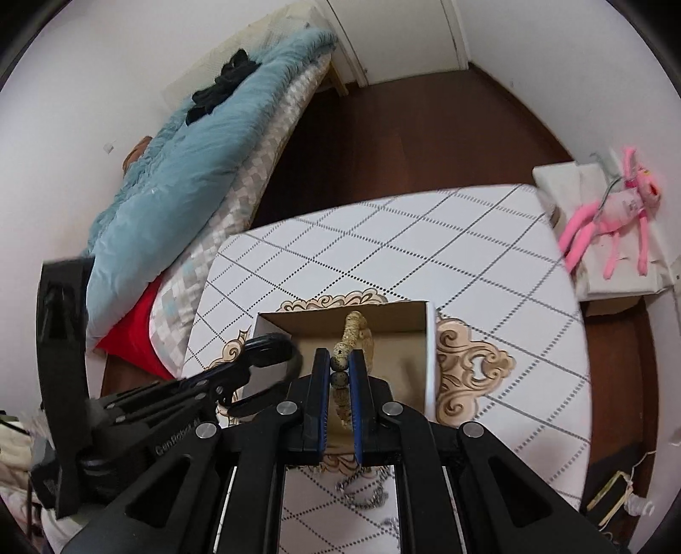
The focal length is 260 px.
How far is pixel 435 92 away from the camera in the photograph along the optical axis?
4.192ft

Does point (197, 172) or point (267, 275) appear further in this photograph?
point (197, 172)

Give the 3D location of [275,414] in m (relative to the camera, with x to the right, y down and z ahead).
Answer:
(-0.019, 0.037, 0.071)

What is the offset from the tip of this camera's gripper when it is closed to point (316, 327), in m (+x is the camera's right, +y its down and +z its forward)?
(-0.024, 0.004, 0.153)

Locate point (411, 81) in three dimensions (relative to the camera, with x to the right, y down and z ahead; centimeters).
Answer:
(55.5, -157.5, 146.8)

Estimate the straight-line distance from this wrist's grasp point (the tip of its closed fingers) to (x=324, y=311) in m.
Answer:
0.118

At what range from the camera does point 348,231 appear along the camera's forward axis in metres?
0.370

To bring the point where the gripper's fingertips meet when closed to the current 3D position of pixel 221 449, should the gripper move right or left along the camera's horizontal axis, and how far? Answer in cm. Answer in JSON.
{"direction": "left", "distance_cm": 3.3}

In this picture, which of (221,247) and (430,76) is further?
(430,76)

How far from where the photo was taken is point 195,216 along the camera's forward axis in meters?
0.480

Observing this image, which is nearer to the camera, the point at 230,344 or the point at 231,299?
the point at 230,344

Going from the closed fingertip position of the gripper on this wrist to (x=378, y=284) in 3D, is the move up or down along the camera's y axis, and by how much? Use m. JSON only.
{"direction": "up", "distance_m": 0.042}

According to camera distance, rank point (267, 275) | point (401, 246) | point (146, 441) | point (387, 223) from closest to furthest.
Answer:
point (146, 441), point (401, 246), point (387, 223), point (267, 275)

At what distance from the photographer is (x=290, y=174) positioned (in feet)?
4.382

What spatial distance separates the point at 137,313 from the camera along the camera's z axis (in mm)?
417

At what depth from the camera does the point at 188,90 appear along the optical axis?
4.960 feet

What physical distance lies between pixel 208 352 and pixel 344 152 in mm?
1221

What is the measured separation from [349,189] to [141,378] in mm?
1487

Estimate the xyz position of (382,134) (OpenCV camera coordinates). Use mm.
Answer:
(234, -823, 1210)

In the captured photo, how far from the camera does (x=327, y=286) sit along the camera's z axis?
0.340m

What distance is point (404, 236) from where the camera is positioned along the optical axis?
32.8 cm

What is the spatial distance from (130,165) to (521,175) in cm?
208.0

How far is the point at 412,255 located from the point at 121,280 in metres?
0.520

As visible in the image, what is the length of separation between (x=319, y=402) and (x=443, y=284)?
0.240m

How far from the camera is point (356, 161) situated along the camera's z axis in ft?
3.849

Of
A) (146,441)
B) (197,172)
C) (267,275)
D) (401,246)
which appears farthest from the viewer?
(197,172)

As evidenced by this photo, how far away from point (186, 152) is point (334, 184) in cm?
76.2
